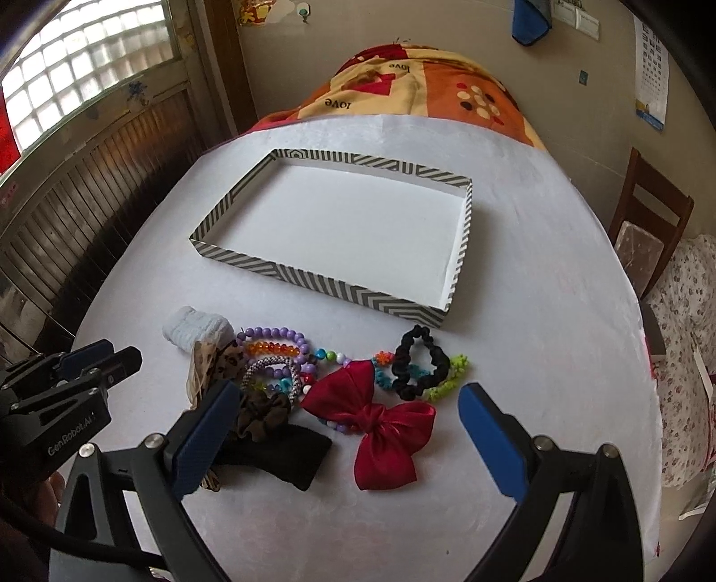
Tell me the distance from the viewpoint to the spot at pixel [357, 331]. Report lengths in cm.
I'd estimate 26.4 cm.

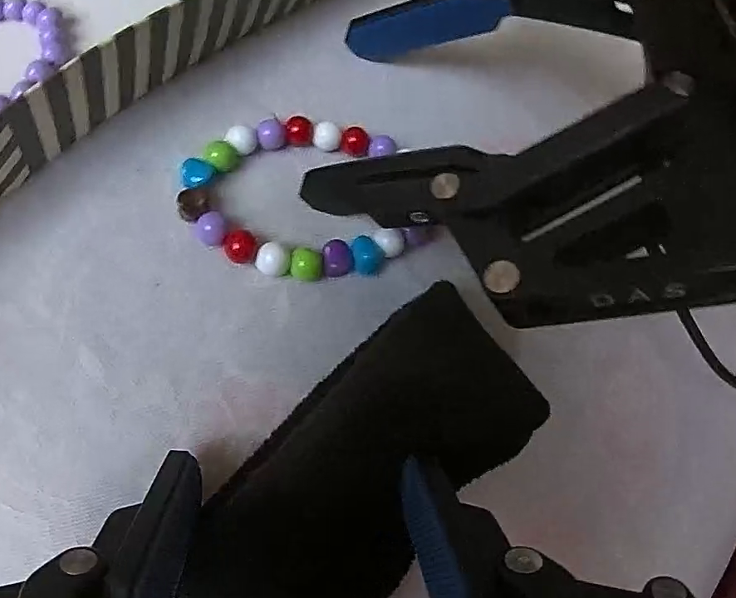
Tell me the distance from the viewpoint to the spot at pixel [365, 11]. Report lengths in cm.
I'd estimate 18.5 cm.

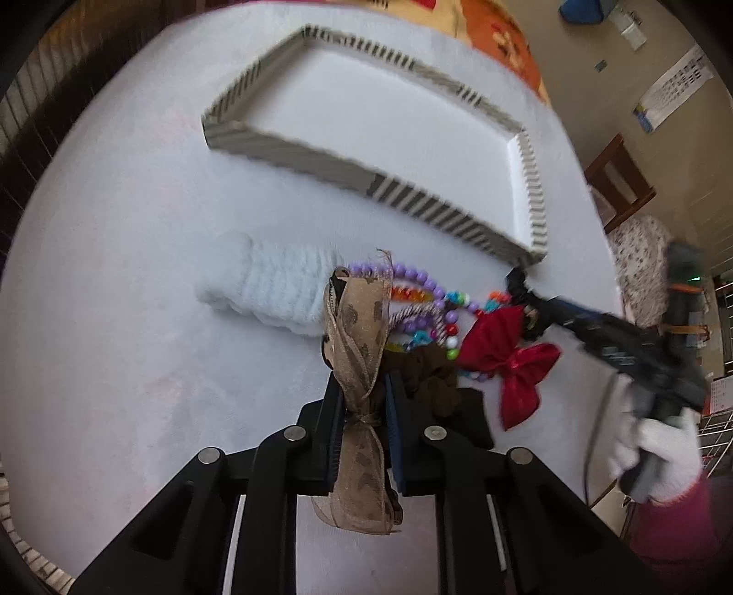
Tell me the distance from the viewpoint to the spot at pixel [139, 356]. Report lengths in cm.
I'd estimate 13.5 cm.

